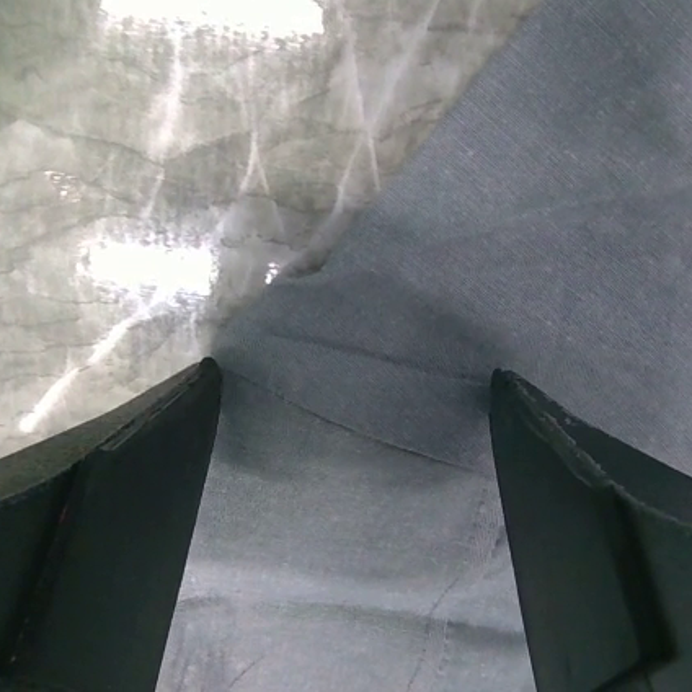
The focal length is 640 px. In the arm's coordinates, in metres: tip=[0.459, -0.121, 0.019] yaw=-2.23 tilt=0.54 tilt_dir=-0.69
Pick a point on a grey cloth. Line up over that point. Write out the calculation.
Grey cloth: at (647, 222)
Going straight down, the gripper lands at: (352, 374)
Error right in the image ≈ 0.065 m
Error up in the image ≈ 0.037 m
Image right, in the arm's axes = (cos(yaw), sin(yaw)) = (cos(-2.23), sin(-2.23)) = (-0.612, -0.790)
Image up, in the arm's axes = (-sin(yaw), cos(yaw)) = (0.790, -0.612)
Move = error right × image right + error up × image up = 0.065 × (-0.612, -0.790) + 0.037 × (0.790, -0.612) = (-0.011, -0.074) m
New position = tip + move = (0.459, -0.121) + (-0.011, -0.074) = (0.448, -0.195) m
Length of the move = √((-0.011)² + (-0.074)²) = 0.075 m
Lined up before moving (within 0.02 m)? 0.075 ≥ 0.02, so no
